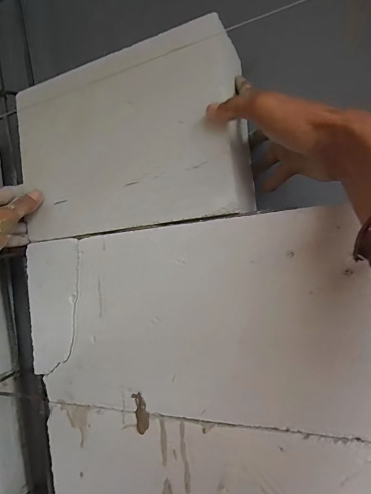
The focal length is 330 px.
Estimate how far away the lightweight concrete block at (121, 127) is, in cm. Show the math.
Opposite edges: (20, 157), (245, 124)
True span: about 28.1 cm
Span in the image = sqrt((245 - 20)^2 + (157 - 124)^2) = 227 px
Distance = focal length * true span / span in the image = 330 * 28.1 / 227 = 40.9 cm
